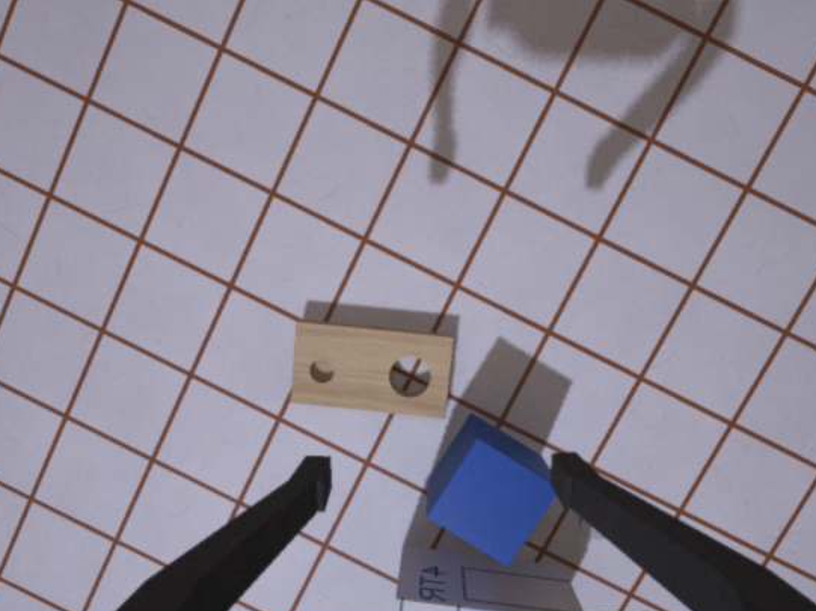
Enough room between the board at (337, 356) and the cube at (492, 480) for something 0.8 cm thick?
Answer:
Yes.
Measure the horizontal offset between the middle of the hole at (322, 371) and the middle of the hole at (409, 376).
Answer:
4.8 cm.
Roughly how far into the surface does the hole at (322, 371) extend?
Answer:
0.5 cm.
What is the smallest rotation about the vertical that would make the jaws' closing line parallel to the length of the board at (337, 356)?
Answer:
6°.
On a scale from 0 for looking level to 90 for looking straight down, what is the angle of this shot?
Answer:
86°.
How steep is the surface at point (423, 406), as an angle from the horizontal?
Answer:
0°.
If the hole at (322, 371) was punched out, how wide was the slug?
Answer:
1.3 cm.
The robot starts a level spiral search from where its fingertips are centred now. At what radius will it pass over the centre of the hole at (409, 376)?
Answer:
1.9 cm.
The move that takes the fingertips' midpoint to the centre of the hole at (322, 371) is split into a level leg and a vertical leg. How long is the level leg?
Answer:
6.5 cm.
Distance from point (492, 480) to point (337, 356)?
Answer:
10.2 cm.
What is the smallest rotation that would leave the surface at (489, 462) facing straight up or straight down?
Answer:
0°.
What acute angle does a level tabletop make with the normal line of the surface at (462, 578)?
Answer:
0°.
